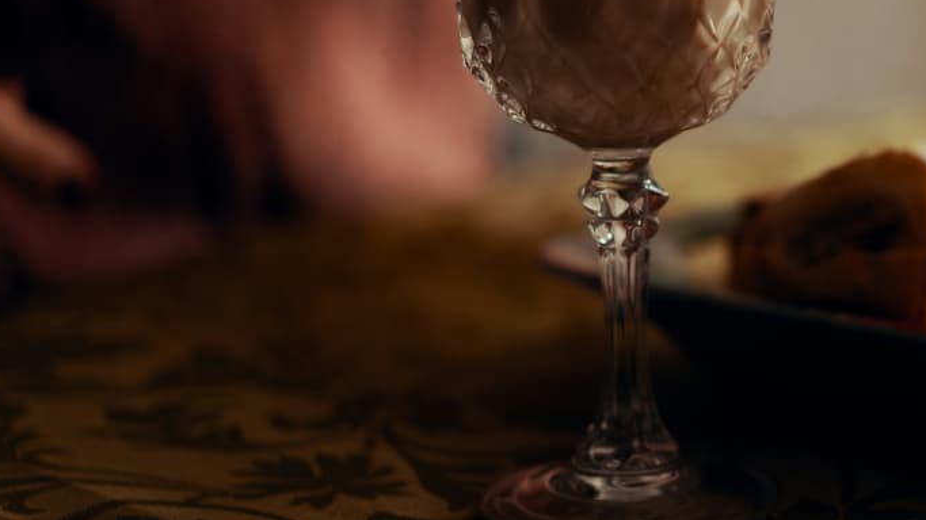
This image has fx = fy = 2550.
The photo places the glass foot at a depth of 487 mm.
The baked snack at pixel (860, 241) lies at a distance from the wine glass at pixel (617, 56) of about 80 mm.
